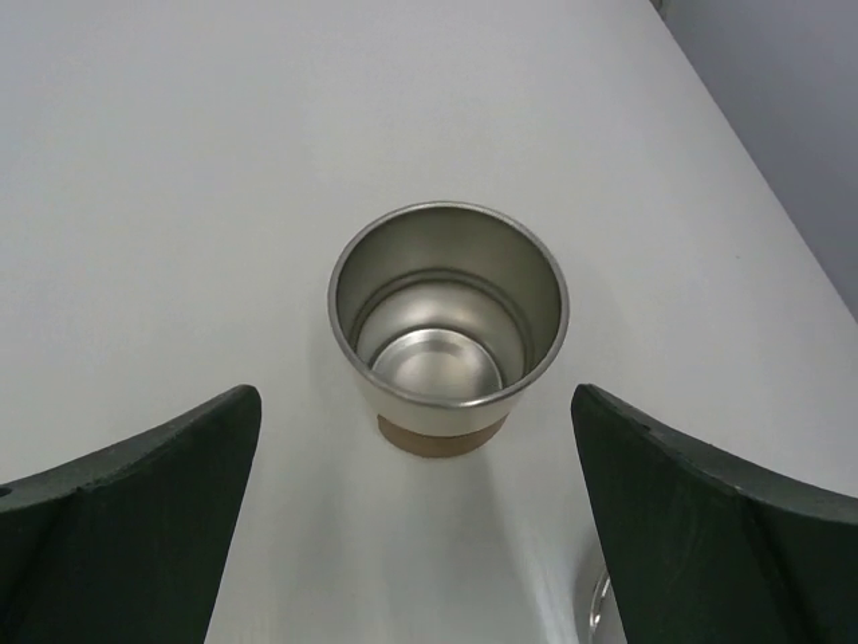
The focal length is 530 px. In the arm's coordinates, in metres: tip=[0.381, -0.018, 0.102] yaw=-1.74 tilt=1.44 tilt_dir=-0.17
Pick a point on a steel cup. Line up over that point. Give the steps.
Steel cup: at (426, 356)
Spot straight below the gripper: (415, 415)
Gap right in the picture ≈ 0.005 m
Gap up in the picture ≈ 0.058 m
Picture right, in the arm's axes = (cos(yaw), sin(yaw)) = (cos(-1.74), sin(-1.74)) = (-0.168, -0.986)
Picture up, in the arm's axes = (-sin(yaw), cos(yaw)) = (0.986, -0.168)
Move = gap right × picture right + gap up × picture up = 0.005 × (-0.168, -0.986) + 0.058 × (0.986, -0.168) = (0.056, -0.015) m
New position = tip + move = (0.381, -0.018) + (0.056, -0.015) = (0.437, -0.033) m
Length of the move = √(0.056² + (-0.015)²) = 0.058 m
Lined up before moving (within 0.02 m)? 0.058 ≥ 0.02, so no
